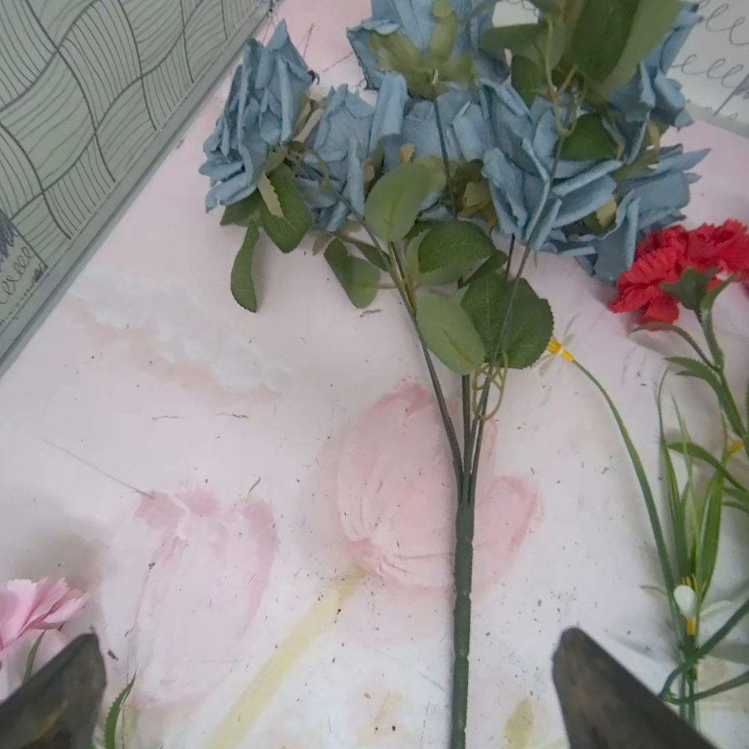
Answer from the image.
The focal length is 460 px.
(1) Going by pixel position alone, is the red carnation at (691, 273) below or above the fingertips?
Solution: The red carnation at (691, 273) appears above the fingertips in the picture.
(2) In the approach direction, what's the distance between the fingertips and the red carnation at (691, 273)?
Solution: 19.1 centimetres more.
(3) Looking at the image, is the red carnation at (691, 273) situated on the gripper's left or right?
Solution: Pretty sure it's right.
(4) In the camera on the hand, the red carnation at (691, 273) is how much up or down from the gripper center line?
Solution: Just 3.2 centimetres up.
